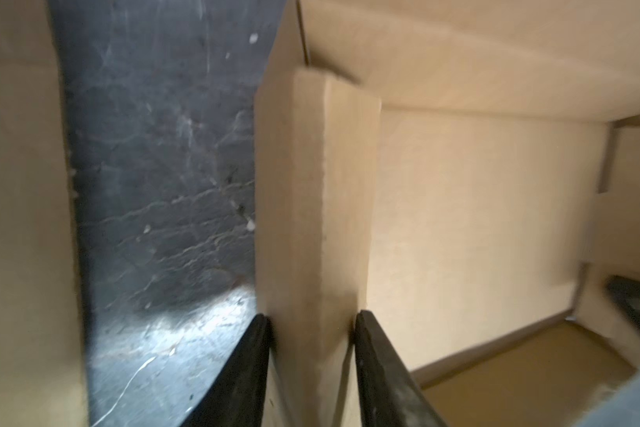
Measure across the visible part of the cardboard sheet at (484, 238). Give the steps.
Real size ≈ 13.5 cm
Endpoints: (476, 344), (494, 117)
Apparent size = √((494 − 476)² + (344 − 117)²) = 228 px
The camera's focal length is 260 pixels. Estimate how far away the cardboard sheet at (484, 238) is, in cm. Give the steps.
Depth = focal length × real size / apparent size = 260 × 13.5 / 228 = 15.4 cm
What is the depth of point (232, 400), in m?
0.06
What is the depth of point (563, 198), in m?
0.18
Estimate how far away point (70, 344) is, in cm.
8.5
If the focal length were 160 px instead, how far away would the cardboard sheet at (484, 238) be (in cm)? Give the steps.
Depth = focal length × real size / apparent size = 160 × 13.5 / 228 = 9.5 cm
